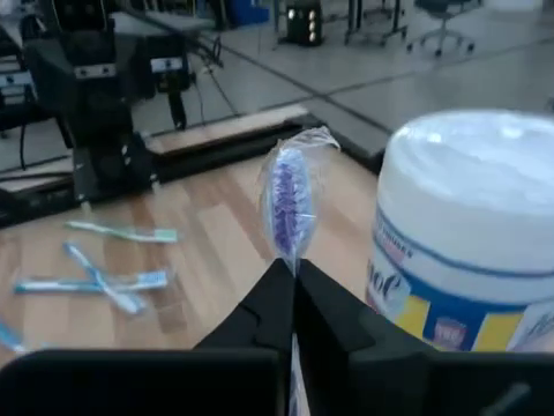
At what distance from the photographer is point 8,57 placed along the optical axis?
323 mm

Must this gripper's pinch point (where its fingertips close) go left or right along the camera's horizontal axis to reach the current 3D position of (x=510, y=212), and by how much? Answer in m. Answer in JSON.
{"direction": "right", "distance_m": 0.089}

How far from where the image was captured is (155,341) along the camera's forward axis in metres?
0.352

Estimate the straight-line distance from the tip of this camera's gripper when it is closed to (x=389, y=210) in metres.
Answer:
0.103

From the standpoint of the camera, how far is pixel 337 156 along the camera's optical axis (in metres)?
0.640

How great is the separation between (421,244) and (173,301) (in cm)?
29.0

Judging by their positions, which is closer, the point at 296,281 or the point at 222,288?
the point at 296,281

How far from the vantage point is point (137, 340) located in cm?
35.4

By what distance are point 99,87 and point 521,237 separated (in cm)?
35.4

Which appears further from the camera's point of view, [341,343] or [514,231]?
[514,231]

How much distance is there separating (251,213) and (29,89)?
0.291 meters

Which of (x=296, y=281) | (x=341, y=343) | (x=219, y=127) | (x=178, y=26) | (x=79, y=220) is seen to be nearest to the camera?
(x=341, y=343)

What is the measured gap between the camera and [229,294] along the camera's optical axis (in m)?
0.399

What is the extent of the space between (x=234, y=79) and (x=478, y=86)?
7.702 ft

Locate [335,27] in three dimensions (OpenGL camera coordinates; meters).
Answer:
(0.815, 2.548, -5.347)

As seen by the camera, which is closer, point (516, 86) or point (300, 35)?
point (516, 86)

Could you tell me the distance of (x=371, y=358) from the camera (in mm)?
55

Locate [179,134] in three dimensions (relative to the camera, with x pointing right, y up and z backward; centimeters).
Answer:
(-19.1, 14.3, -72.4)

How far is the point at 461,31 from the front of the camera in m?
4.893

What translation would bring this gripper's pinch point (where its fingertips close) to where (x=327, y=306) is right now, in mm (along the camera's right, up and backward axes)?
(6, 0, 35)

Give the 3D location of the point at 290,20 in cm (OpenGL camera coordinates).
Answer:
(16.6, 243.6, -489.1)

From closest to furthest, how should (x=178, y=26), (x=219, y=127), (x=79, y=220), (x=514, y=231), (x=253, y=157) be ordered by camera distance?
(x=514, y=231) < (x=178, y=26) < (x=79, y=220) < (x=253, y=157) < (x=219, y=127)

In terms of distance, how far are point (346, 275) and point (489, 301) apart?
0.242 meters

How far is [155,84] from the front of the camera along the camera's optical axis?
0.385m

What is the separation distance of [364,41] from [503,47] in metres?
1.587

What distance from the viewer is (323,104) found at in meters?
3.302

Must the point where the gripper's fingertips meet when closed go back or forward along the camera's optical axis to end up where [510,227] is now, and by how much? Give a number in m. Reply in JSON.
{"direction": "forward", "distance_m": 0.048}
